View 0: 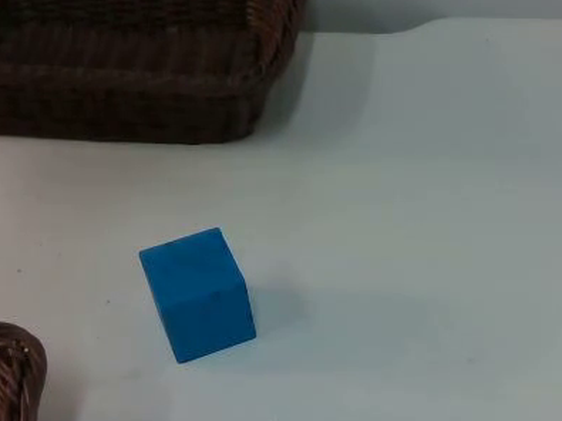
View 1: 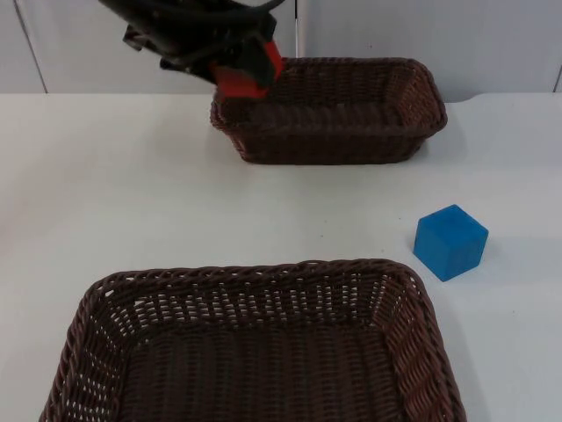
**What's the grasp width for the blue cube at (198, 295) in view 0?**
50 millimeters.

